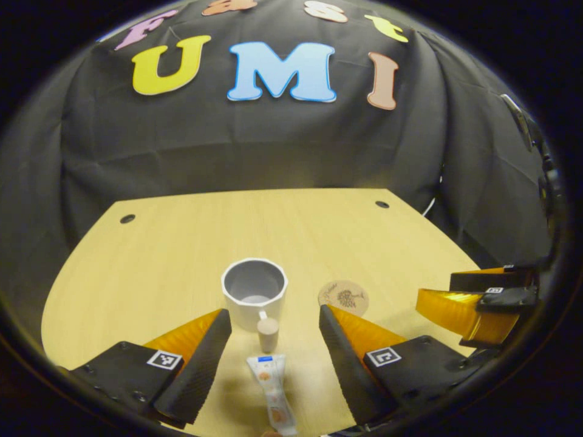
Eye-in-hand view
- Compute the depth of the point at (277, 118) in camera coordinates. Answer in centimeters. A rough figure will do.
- 43 cm
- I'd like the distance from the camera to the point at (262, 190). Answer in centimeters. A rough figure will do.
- 56 cm
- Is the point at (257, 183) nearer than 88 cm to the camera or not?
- yes
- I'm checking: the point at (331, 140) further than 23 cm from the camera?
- yes
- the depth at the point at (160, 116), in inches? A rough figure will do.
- 14 in
